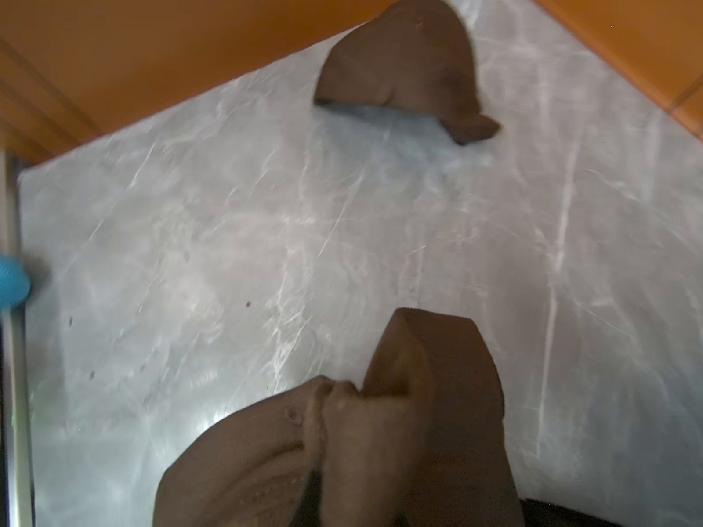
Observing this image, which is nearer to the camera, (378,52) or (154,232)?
(378,52)

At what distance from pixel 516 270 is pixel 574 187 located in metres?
0.110

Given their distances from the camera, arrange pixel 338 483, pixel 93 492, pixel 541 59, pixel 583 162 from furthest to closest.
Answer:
pixel 541 59
pixel 583 162
pixel 93 492
pixel 338 483

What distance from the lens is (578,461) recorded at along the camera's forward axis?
22.7 cm

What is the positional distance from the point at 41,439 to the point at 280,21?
50.2 centimetres

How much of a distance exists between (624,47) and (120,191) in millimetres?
624

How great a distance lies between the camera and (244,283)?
0.961 ft

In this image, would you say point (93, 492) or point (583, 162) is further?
point (583, 162)

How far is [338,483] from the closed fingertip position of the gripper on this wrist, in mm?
28

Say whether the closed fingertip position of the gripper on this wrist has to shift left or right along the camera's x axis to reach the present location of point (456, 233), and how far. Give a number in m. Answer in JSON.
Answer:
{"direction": "right", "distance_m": 0.104}

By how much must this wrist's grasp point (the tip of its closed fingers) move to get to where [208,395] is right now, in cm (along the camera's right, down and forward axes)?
(-12.6, 5.9, 16.5)

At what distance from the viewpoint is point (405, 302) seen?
0.905 feet

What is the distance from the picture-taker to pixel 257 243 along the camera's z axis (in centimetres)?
30.6

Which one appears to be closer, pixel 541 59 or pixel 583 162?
pixel 583 162

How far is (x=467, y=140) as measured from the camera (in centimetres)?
31.8

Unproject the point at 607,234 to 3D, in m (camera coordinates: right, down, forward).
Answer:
(0.246, -0.026, 0.284)

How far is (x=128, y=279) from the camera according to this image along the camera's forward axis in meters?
0.303

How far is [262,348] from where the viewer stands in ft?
0.889

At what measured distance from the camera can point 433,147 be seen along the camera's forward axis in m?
0.331

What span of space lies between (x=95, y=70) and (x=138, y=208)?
17.5 cm

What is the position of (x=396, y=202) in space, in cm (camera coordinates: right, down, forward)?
(4.8, -6.0, 31.1)

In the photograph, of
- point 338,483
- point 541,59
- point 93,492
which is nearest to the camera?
point 338,483

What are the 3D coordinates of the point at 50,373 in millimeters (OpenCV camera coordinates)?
(-282, 97, 277)

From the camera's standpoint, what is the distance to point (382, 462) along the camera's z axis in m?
0.073

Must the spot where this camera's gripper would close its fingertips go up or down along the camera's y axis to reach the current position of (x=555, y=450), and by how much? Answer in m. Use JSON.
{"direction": "down", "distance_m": 0.085}

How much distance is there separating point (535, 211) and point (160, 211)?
0.399 metres

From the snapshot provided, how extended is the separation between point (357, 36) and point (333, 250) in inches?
7.29
